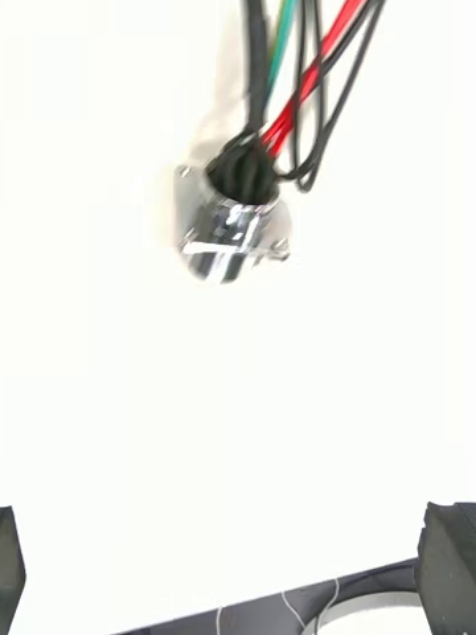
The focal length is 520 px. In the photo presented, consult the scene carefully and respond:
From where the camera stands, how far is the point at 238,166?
0.132 meters

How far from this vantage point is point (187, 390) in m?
0.201

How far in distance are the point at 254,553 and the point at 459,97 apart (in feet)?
0.700

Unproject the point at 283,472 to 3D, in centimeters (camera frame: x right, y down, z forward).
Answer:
(1.9, 6.6, 22.5)

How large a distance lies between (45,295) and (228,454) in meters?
0.098

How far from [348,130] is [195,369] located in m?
0.100

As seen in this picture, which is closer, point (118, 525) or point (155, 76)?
point (155, 76)

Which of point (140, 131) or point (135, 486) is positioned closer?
point (140, 131)

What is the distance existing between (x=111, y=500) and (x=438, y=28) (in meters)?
0.217

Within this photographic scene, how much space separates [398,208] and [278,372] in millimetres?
74

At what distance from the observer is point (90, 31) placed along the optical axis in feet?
0.447

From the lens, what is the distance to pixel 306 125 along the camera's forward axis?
150mm

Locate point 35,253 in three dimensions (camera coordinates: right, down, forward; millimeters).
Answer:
(-68, -21, 171)

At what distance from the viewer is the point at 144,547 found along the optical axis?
0.250m

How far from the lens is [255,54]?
0.122 m

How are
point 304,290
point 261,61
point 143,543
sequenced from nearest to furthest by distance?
point 261,61, point 304,290, point 143,543

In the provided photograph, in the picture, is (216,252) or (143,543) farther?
(143,543)

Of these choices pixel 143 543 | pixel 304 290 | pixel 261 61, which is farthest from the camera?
pixel 143 543

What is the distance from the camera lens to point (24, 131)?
0.492 ft

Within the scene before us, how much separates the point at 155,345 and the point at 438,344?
10.4 cm

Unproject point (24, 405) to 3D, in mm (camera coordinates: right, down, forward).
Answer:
(-84, 34, 204)

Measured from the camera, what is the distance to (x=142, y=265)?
0.569ft

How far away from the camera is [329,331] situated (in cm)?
18.8
